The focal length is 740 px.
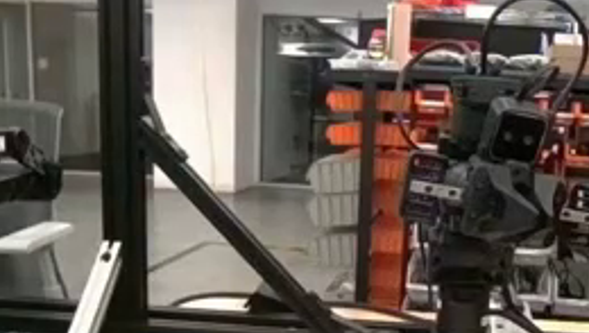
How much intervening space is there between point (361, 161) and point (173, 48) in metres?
3.21

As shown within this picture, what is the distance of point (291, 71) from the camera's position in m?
5.61

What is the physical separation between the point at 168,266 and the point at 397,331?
3.64 metres

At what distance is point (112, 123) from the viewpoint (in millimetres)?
790

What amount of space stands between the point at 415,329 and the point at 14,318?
0.43m

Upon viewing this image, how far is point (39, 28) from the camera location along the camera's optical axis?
574.8cm

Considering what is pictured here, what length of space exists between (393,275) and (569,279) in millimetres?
771

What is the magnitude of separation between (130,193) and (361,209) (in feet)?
6.76

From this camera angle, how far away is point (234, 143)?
18.269ft

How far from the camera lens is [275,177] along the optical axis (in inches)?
222.37

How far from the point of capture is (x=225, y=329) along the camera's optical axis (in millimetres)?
788

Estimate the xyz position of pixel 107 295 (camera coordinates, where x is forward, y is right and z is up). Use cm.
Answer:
(78.3, -18.7, -13.4)

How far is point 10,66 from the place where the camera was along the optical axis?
18.982ft

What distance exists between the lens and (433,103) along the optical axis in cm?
241.0

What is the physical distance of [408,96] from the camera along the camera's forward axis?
8.293 feet

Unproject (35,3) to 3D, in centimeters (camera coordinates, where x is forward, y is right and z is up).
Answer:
(575.5, -179.7, 113.6)

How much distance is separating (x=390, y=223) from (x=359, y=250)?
168mm

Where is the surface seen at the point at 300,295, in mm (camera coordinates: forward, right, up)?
(764, 8, -135)
